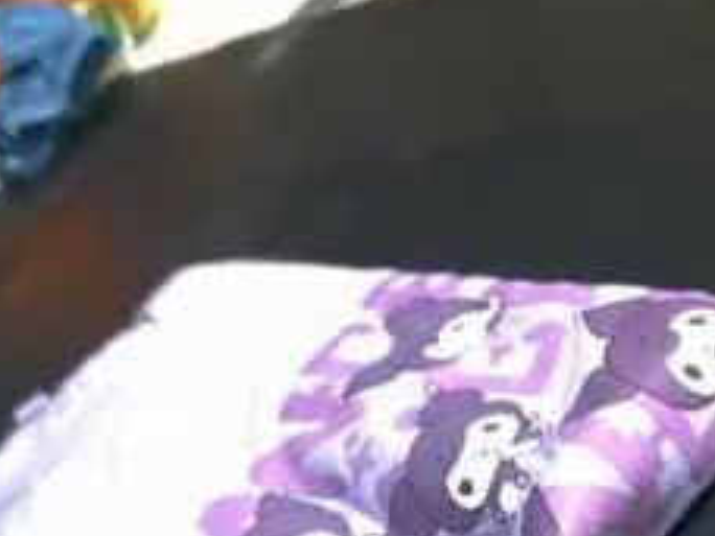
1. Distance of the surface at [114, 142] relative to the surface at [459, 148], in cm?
38.6 cm.
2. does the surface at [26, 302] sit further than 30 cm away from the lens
Yep.
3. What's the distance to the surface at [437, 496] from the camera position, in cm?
24.4 cm.
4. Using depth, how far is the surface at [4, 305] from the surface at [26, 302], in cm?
2.4 cm.
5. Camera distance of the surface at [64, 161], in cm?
81.5 cm.
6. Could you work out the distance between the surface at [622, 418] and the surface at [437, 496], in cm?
4.8 cm.
